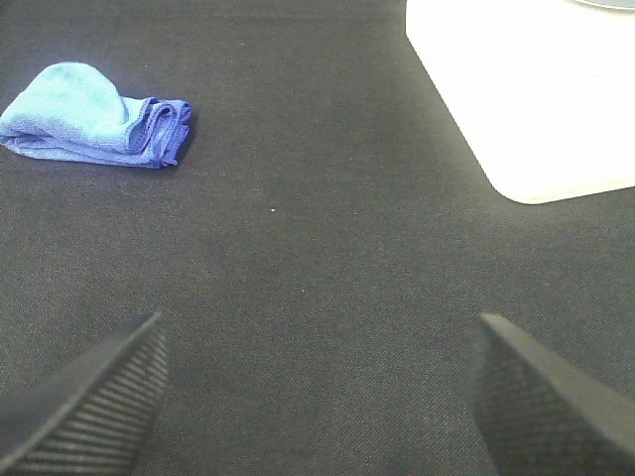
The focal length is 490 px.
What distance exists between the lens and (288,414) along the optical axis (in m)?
0.336

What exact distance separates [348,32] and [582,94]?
0.353m

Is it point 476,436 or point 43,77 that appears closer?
point 476,436

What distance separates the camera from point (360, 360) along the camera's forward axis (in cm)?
35.7

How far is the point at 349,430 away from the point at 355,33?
0.472 m

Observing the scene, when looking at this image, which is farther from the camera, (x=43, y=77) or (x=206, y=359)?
(x=43, y=77)

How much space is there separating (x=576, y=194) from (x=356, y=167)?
0.193 metres

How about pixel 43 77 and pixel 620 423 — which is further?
pixel 43 77

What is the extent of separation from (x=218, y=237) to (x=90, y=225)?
0.121 meters

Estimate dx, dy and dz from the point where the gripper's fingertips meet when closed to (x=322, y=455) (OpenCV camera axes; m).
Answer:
(0.003, 0.119, 0.199)

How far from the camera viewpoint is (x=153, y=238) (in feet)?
1.447

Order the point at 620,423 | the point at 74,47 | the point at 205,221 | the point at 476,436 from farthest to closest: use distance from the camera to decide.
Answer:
the point at 74,47
the point at 205,221
the point at 476,436
the point at 620,423

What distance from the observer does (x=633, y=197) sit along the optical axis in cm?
43.3

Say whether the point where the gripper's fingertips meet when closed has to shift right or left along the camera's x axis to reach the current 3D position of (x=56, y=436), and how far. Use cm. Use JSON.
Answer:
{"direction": "left", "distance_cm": 3.7}

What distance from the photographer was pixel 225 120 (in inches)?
20.98

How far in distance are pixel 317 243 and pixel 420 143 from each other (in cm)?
15.6

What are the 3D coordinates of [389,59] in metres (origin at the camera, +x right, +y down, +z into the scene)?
(0.084, -0.188, 0.582)

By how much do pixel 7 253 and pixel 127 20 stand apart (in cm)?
37.1

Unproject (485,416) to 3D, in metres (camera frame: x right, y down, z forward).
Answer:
(0.037, 0.043, 0.111)

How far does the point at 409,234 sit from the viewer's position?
1.388 ft

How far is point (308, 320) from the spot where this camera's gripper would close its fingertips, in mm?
262

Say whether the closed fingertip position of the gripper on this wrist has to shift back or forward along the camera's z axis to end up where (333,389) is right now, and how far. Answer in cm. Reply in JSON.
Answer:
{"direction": "forward", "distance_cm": 22.5}

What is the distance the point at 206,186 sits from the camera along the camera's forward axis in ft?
1.562

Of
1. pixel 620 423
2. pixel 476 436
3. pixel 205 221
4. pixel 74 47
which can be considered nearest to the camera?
pixel 620 423

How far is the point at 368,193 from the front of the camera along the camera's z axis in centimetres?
45.5

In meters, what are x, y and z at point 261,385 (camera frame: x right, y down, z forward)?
(-0.039, 0.115, 0.349)

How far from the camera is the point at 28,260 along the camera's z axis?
1.423ft
